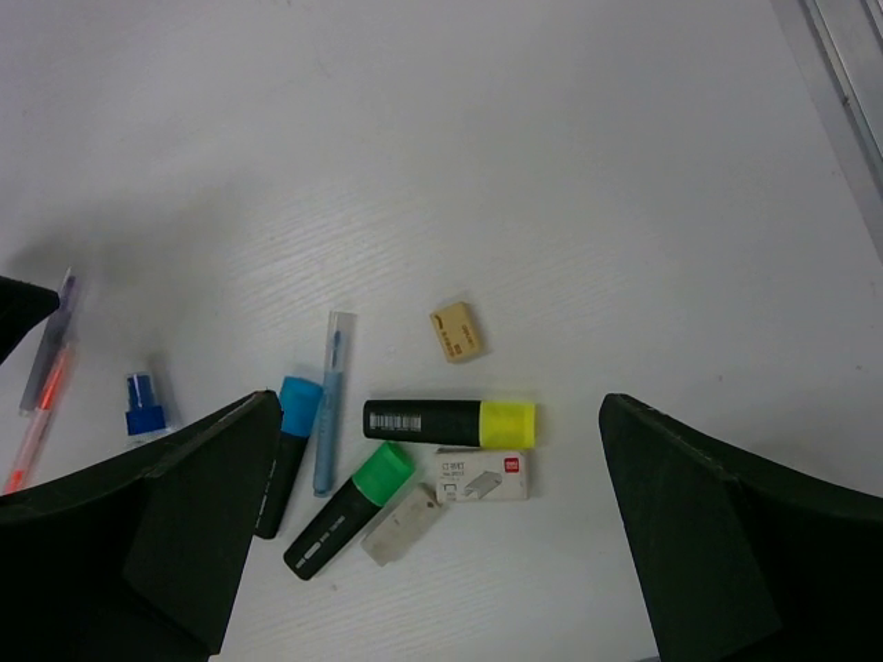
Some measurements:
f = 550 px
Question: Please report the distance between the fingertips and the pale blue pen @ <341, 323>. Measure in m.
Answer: The fingertips are 0.21 metres from the pale blue pen @ <341, 323>.

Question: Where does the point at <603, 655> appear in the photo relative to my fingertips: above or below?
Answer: In the photo, the point at <603, 655> is below the fingertips.

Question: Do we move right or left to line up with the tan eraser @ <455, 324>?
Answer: From what I can see, right.

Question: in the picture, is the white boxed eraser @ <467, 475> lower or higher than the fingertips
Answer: The white boxed eraser @ <467, 475> is lower in the picture.

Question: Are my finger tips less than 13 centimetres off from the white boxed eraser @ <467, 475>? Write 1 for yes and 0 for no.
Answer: 0

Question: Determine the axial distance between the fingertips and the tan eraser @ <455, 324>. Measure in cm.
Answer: The tan eraser @ <455, 324>: 13 centimetres.

